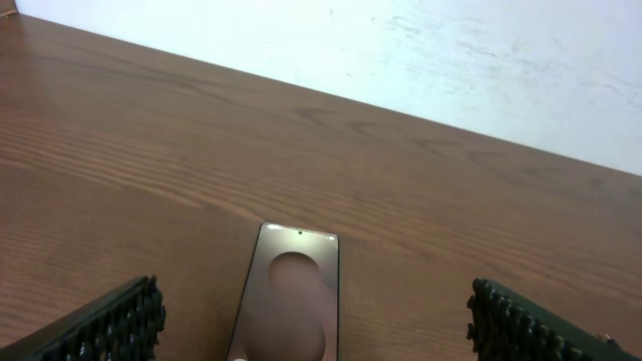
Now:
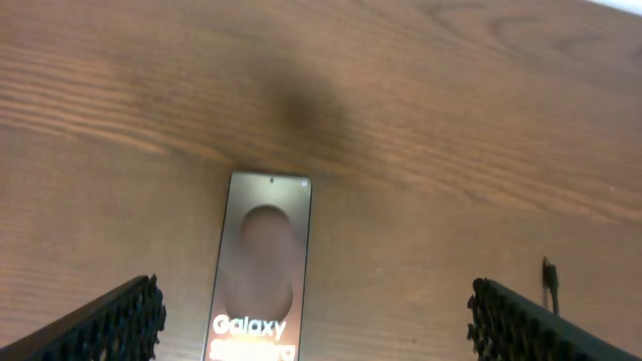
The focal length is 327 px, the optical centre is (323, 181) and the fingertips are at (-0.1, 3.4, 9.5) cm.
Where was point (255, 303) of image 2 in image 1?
[281, 350]
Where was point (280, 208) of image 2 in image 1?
[309, 255]
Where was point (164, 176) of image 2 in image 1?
[194, 224]
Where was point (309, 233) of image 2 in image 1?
[339, 280]
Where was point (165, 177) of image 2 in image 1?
[195, 225]
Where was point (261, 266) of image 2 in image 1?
[289, 308]
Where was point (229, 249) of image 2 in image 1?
[254, 289]
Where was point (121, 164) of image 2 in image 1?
[157, 211]
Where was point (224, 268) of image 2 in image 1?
[247, 307]
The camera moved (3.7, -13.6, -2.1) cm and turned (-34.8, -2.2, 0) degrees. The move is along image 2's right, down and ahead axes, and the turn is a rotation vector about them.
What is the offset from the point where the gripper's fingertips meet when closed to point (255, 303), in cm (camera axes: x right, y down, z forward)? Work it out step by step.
Match in image 1: (281, 350)
Lens distortion: small
With the camera's turn undone = (281, 350) rotated by (34.8, 2.2, 0) degrees = (298, 138)
Disparity in y = 138 − 303 = -165 px
Pixels from centre = 138 − 181 = -43 px
Depth = (focal length × move down − pixels from centre × move ahead) / disparity = (327 × (-13.6) − (-43) × (-2.1)) / (-165) = (-4447.2 − 90.3) / (-165) = -4537.5 / (-165) = 27.5 cm
Right of the camera = (x − centre x) × depth / focal length = (255 − 323) × 27.5 / 327 = -5.7 cm
Down from the camera = (y − centre y) × depth / focal length = (303 − 181) × 27.5 / 327 = 10.3 cm
From the fingertips = (right, down, depth) − fingertips = (-5.7, 10.3, 27.5) − (-0.1, 3.4, 9.5) = (-5.6, 6.9, 18.0) cm
If I closed now, would that point be between the fingertips? no
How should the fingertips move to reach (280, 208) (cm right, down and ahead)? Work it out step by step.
Match in image 1: (309, 255)
Lens distortion: small
With the camera's turn undone = (309, 255) rotated by (34.8, 2.2, 0) degrees = (322, 49)
Disparity in y = 49 − 208 = -159 px
Pixels from centre = 49 − 181 = -132 px
Depth = (focal length × move down − pixels from centre × move ahead) / disparity = (327 × (-13.6) − (-132) × (-2.1)) / (-159) = (-4447.2 − 277.2) / (-159) = -4724.4 / (-159) = 29.7 cm
Right of the camera = (x − centre x) × depth / focal length = (280 − 323) × 29.7 / 327 = -3.9 cm
Down from the camera = (y − centre y) × depth / focal length = (208 − 181) × 29.7 / 327 = 2.5 cm
From the fingertips = (right, down, depth) − fingertips = (-3.9, 2.5, 29.7) − (-0.1, 3.4, 9.5) = (-3.8, -0.9, 20.2) cm
If I closed now, would that point be between the fingertips? no
